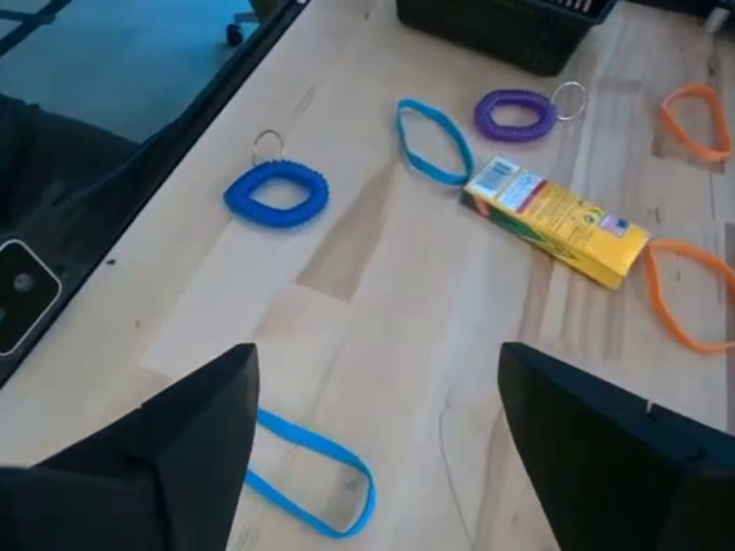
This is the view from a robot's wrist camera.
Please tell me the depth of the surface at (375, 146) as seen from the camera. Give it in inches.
Somewhere near 12.4 in.

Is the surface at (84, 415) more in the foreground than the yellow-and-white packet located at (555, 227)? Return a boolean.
true

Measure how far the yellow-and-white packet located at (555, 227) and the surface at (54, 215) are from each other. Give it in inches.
10.0 in or so.

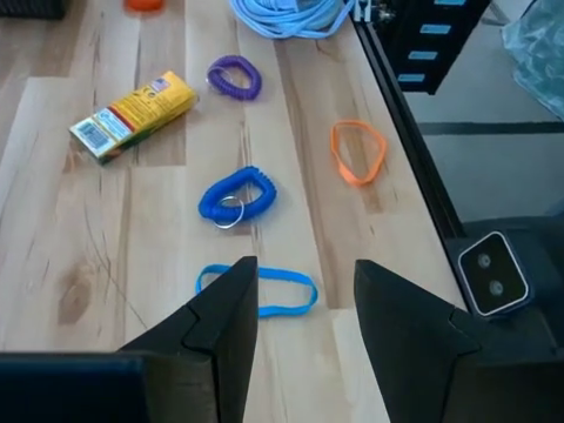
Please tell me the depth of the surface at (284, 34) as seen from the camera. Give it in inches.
Somewhere near 15.3 in.

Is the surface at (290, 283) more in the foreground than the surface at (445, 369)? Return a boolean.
false

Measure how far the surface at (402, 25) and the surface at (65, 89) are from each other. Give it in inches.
18.1 in or so.

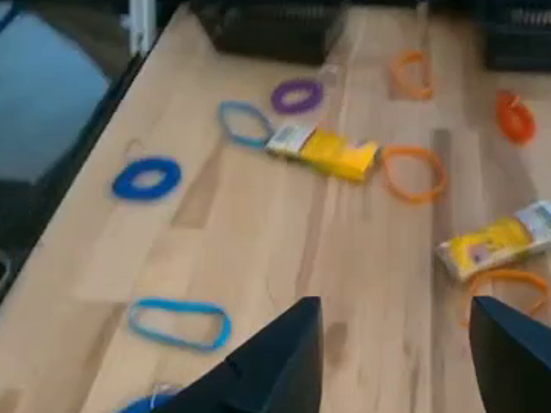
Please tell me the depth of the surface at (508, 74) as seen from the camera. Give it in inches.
Somewhere near 19.2 in.

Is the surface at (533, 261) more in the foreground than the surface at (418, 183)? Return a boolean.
true

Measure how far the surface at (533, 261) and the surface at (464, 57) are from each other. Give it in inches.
10.5 in or so.

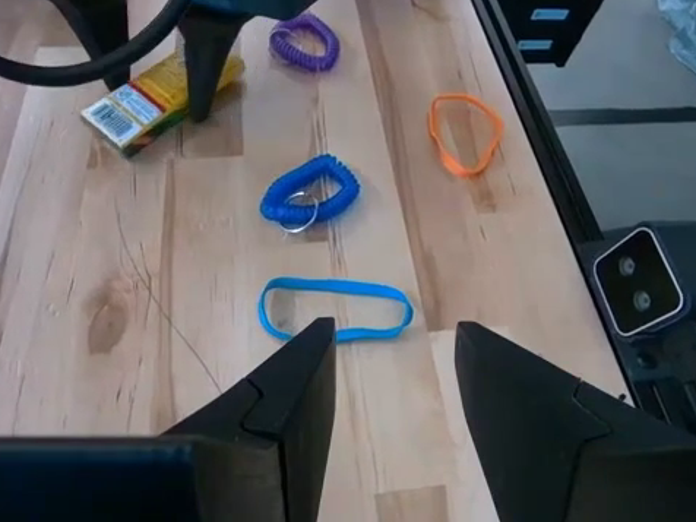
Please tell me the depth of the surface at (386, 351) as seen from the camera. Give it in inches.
Somewhere near 9.1 in.

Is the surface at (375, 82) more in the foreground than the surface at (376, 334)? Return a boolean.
false

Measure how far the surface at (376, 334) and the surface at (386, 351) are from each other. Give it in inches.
0.4 in or so.

